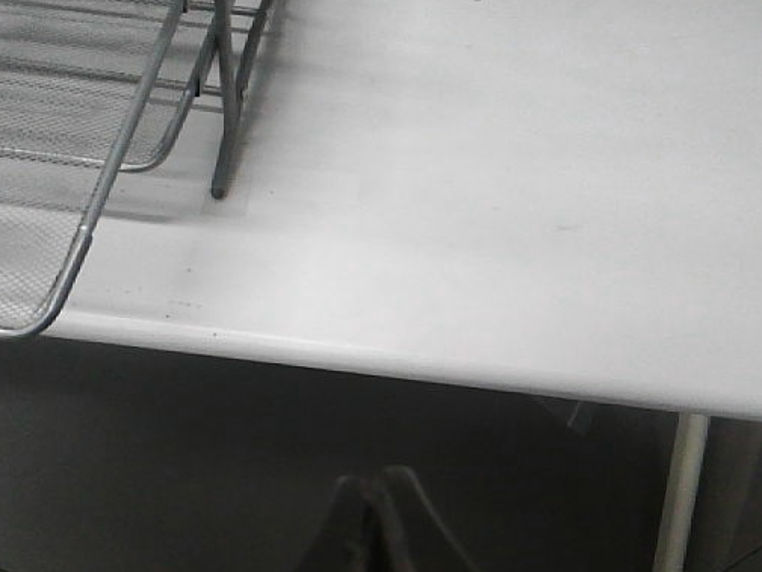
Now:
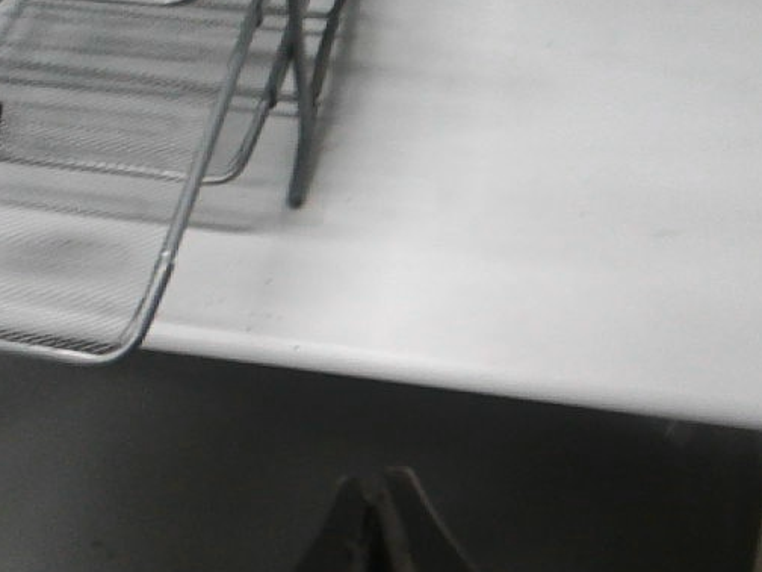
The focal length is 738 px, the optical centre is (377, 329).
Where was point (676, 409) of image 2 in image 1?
[578, 391]
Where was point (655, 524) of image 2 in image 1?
[569, 531]
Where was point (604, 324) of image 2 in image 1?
[513, 313]
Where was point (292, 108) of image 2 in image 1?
[217, 102]
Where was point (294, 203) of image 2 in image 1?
[216, 195]
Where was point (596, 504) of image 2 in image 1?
[514, 512]
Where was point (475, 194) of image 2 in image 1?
[394, 191]
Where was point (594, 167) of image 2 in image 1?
[506, 169]
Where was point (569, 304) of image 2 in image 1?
[481, 294]
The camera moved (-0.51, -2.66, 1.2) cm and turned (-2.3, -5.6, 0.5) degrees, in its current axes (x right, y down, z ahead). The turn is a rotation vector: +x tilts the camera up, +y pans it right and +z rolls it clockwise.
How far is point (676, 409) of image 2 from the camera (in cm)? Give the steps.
In image 1: (578, 391)
Lens distortion: small
Corrected for the turn = (578, 391) rotated by (2.3, 5.6, -0.5) degrees = (658, 361)
Shift in y = 361 - 409 = -48 px
Pixels from centre = 361 - 329 = 32 px
Depth = (focal length × move down - pixels from centre × move ahead) / shift = (738 × (-2.66) - 32 × 1.2) / (-48) = (-1963.08 - 38.4) / (-48) = -2001.48 / (-48) = 41.7 cm
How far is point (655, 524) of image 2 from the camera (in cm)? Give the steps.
In image 1: (569, 531)
Lens distortion: small
Corrected for the turn = (569, 531) rotated by (2.3, 5.6, -0.5) degrees = (648, 503)
Shift in y = 503 - 524 = -21 px
Pixels from centre = 503 - 329 = 174 px
Depth = (focal length × move down - pixels from centre × move ahead) / shift = (738 × (-2.66) - 174 × 1.2) / (-21) = (-1963.08 - 208.8) / (-21) = -2171.88 / (-21) = 103.4 cm
